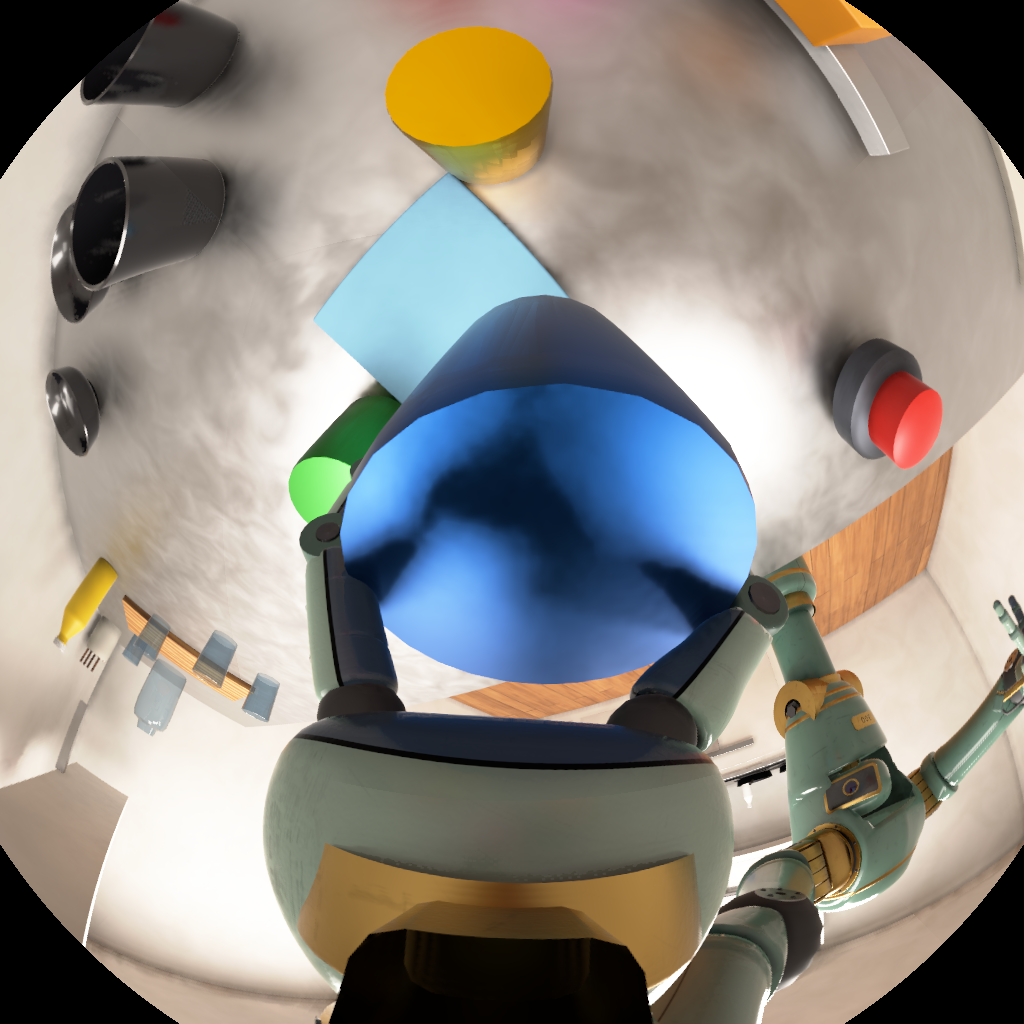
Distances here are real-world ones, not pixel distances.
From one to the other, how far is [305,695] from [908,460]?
3.474 ft

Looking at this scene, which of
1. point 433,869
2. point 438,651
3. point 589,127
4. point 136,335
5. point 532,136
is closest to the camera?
point 433,869

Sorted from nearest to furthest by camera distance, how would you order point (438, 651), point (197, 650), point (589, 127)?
point (438, 651) → point (589, 127) → point (197, 650)

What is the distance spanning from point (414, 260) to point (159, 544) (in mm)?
570

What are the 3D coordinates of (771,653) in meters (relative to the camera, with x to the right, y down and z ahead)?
(1.905, 1.039, 2.094)

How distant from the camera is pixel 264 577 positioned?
40.0 cm

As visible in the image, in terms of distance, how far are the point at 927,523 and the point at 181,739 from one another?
193.48 inches

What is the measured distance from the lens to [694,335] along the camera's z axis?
0.674ft

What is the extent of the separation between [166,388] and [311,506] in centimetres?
24.3

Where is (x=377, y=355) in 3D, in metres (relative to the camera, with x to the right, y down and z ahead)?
(-0.088, -0.102, 0.215)

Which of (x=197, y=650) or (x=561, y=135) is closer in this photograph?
(x=561, y=135)

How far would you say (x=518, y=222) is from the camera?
16.9 centimetres

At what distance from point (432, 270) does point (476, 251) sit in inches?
1.11

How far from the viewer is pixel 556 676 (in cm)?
7.1

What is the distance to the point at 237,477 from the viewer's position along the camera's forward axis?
0.298 meters

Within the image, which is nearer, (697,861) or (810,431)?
(697,861)

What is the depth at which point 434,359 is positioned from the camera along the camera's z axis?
0.217 metres

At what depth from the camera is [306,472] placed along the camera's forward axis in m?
0.188

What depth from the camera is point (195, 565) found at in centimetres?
40.5

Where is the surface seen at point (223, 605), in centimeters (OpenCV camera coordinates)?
(-48.1, 15.6, 46.8)

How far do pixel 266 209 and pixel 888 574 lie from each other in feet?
11.635

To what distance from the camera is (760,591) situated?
0.182 ft

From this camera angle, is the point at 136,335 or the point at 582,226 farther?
the point at 136,335
